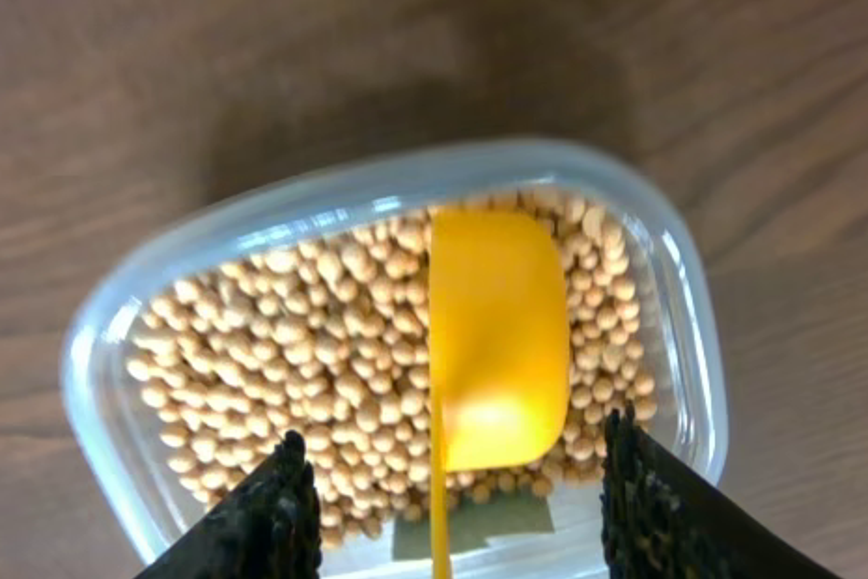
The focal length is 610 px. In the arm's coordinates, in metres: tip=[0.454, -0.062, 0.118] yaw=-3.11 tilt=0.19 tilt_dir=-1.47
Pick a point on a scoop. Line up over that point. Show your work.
Scoop: at (497, 284)
Going straight down, the gripper lands at: (442, 397)
Error right in the picture ≈ 0.012 m
Error up in the picture ≈ 0.022 m
Picture right, in the arm's axes = (cos(yaw), sin(yaw)) = (cos(-3.11), sin(-3.11)) = (-1.000, -0.032)
Picture up, in the arm's axes = (-sin(yaw), cos(yaw)) = (0.032, -1.000)
Move = error right * picture right + error up * picture up = 0.012 * (-1.000, -0.032) + 0.022 * (0.032, -1.000) = (-0.011, -0.022) m
Target = tip + move = (0.454, -0.062) + (-0.011, -0.022) = (0.443, -0.084) m
Length of the move = sqrt((-0.011)^2 + (-0.022)^2) = 0.025 m
Lined up before moving (within 0.02 m)? 0.025 >= 0.02, so no
